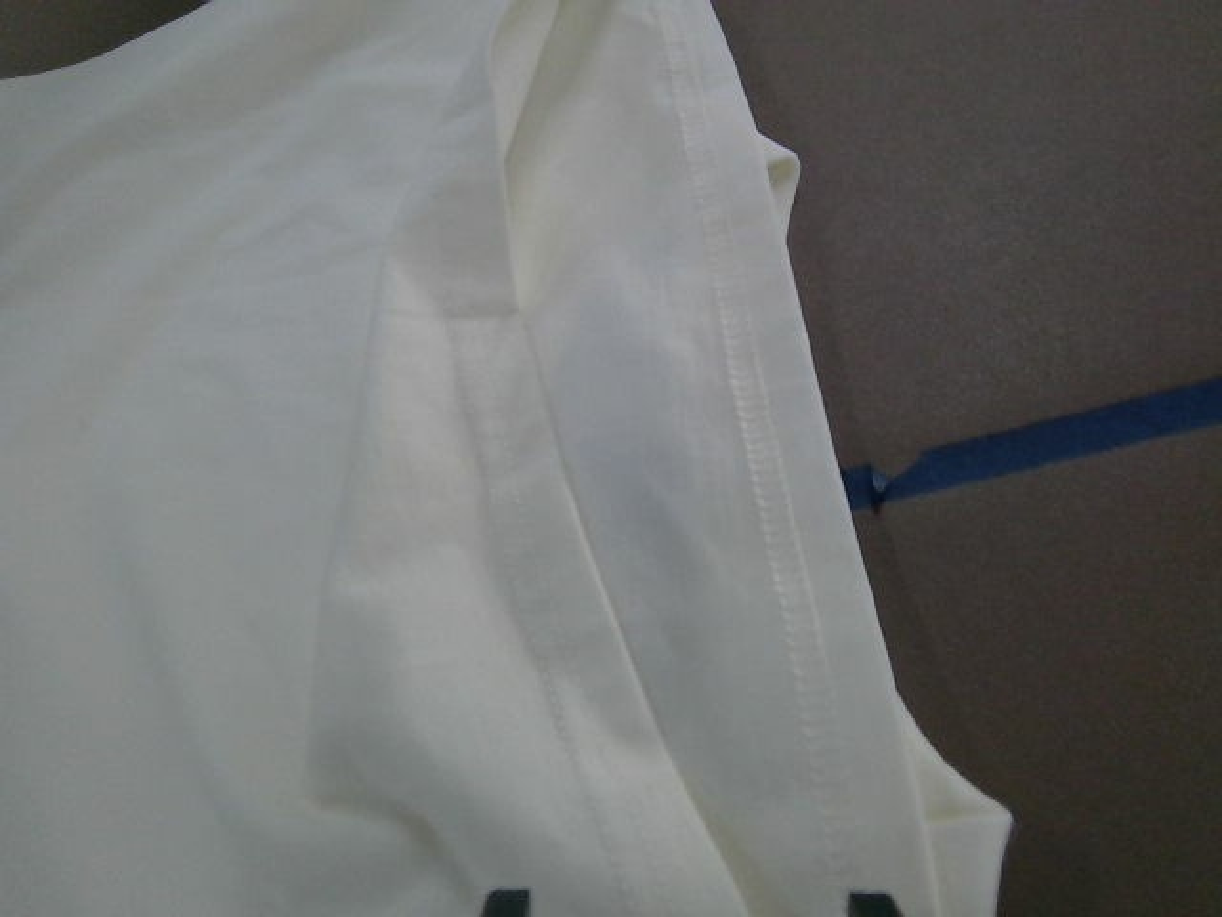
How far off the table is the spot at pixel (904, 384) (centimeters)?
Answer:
0.0 centimetres.
